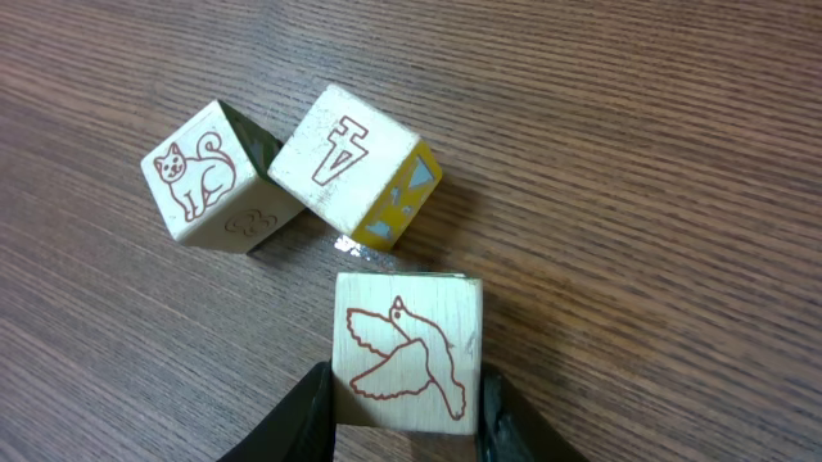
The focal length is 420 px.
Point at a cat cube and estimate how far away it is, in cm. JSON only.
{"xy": [207, 177], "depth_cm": 11.1}
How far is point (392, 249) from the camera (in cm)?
12.6
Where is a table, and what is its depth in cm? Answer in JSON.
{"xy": [668, 154], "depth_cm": 11.0}
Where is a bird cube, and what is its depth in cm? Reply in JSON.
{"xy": [409, 349], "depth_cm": 8.1}
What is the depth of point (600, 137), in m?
0.12
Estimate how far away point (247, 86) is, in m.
0.15
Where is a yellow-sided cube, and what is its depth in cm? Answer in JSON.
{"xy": [362, 170], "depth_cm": 9.9}
